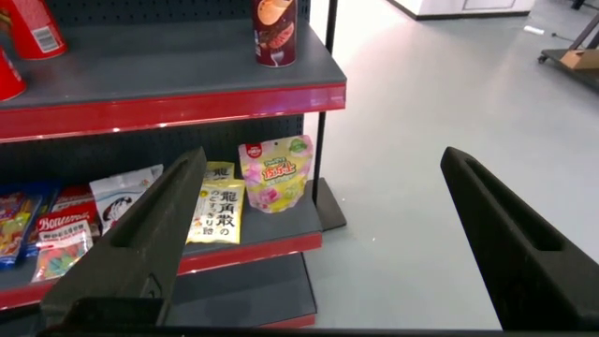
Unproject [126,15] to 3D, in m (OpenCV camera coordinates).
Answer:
(-0.342, -0.304, 0.613)

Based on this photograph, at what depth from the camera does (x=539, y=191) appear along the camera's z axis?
1760 millimetres

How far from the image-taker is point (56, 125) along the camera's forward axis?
407mm

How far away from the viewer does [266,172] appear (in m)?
0.745

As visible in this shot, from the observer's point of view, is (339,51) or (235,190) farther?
(339,51)

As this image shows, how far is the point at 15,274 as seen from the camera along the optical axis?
66.3 cm

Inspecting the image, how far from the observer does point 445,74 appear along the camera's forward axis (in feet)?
8.618

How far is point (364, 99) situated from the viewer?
89.87 inches

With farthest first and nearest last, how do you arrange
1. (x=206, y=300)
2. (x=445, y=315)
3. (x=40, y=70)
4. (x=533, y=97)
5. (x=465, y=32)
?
1. (x=465, y=32)
2. (x=533, y=97)
3. (x=445, y=315)
4. (x=206, y=300)
5. (x=40, y=70)

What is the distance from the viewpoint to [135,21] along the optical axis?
62.2 cm

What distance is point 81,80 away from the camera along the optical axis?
0.443 meters

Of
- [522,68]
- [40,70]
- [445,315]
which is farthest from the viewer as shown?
[522,68]

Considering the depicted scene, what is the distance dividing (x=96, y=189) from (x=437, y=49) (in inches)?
123.99

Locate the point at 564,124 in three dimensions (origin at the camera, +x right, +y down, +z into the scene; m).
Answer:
(1.956, -0.312, 2.252)

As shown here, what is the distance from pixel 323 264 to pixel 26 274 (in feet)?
3.255

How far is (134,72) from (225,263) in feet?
1.589

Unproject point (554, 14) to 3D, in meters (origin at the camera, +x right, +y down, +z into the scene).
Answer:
(3.244, -1.938, 3.897)

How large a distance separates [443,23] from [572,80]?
4.559ft

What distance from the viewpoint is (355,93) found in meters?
2.330

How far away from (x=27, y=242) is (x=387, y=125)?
6.251 feet

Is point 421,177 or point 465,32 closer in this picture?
point 421,177

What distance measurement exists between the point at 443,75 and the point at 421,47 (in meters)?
0.542

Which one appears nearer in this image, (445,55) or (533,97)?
(533,97)
